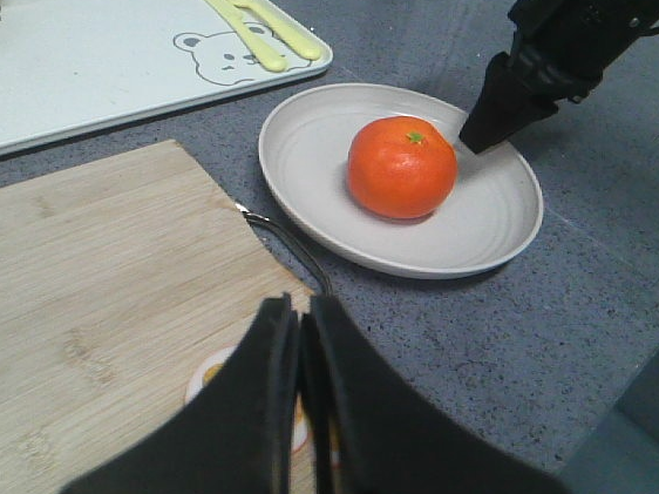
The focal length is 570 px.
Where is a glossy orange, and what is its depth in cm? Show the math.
Pixel: (400, 158)
Edges: (347, 167), (456, 167)
Size in pixels = 456 − 347 = 109 px
Real size ≈ 7.0 cm
Distance from the camera = focal length × real size / size in pixels = 570 × 7.0 / 109 = 36.6 cm
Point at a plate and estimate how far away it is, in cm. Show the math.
Pixel: (489, 220)
Edges: (260, 136), (538, 228)
Size in pixels = √((538 − 260)² + (228 − 136)²) = 293 px
Real size ≈ 19.3 cm
Distance from the camera = focal length × real size / size in pixels = 570 × 19.3 / 293 = 37.5 cm
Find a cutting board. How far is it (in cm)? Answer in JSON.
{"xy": [82, 285], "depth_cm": 29.4}
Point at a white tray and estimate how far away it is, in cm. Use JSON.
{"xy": [88, 44], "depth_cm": 48.5}
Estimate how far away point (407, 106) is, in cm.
47.1
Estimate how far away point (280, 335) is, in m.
0.101
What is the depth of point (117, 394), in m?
0.256
